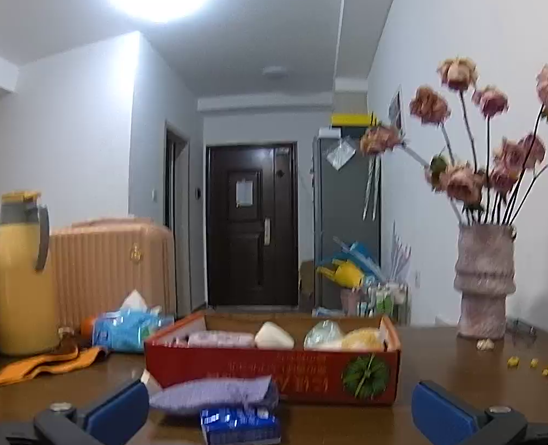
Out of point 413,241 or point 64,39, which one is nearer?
point 413,241

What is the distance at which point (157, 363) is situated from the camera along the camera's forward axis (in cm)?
49.0

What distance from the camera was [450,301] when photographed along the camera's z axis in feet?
5.060

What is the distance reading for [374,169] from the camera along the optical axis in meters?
3.344

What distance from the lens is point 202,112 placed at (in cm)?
510.8

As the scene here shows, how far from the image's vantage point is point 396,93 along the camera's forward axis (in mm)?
2527

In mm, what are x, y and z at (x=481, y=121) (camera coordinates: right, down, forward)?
(691, -366, 1216)

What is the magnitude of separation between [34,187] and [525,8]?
3558mm

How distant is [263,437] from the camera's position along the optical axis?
355 millimetres

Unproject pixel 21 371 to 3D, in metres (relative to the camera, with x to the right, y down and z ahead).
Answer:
(-0.409, 0.222, 0.525)

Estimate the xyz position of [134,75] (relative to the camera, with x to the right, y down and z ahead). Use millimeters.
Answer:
(-1146, -1253, 3082)

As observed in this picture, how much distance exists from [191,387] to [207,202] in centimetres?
491.3

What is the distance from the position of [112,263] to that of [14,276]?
221 millimetres

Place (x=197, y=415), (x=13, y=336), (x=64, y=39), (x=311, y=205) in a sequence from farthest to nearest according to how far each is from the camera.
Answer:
(x=311, y=205)
(x=64, y=39)
(x=13, y=336)
(x=197, y=415)

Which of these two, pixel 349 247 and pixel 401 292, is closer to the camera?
pixel 401 292

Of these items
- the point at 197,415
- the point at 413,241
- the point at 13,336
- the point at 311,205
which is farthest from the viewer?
the point at 311,205

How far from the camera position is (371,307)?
2295 millimetres

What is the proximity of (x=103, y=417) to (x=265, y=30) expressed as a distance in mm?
3614

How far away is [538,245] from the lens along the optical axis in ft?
2.802

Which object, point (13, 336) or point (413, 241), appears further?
point (413, 241)

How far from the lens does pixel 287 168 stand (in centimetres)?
519.3

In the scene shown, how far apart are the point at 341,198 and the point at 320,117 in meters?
2.158

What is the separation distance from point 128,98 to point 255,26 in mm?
1210
